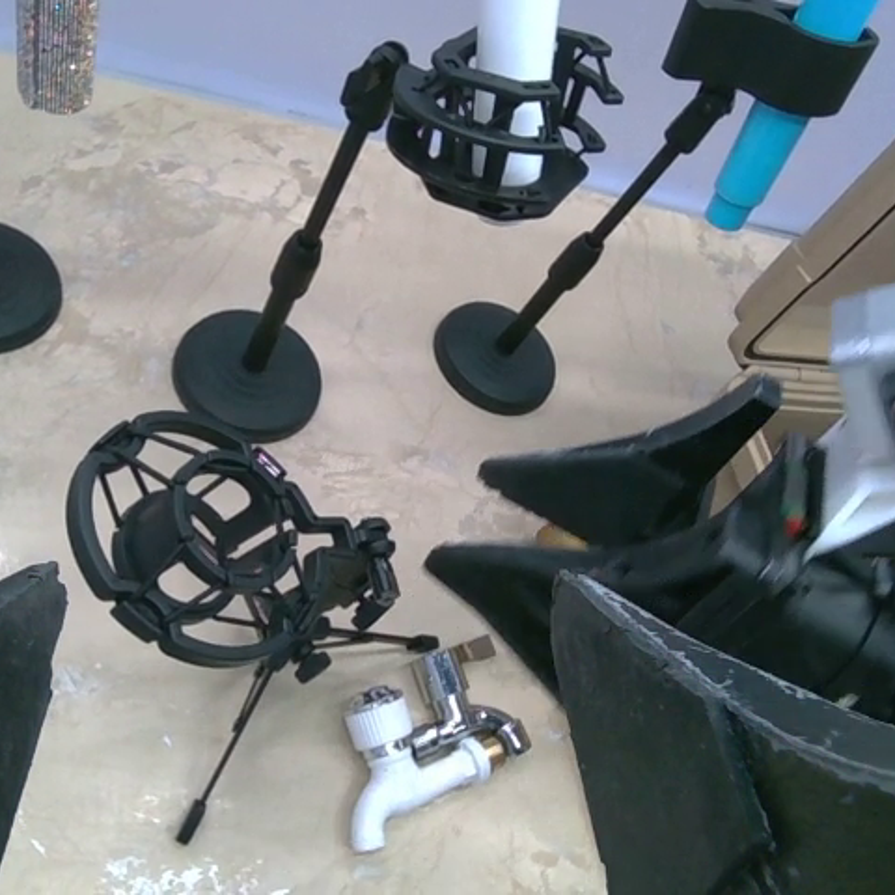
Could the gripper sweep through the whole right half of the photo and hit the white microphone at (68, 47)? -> No.
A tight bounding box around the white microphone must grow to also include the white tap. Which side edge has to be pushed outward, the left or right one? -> Right.
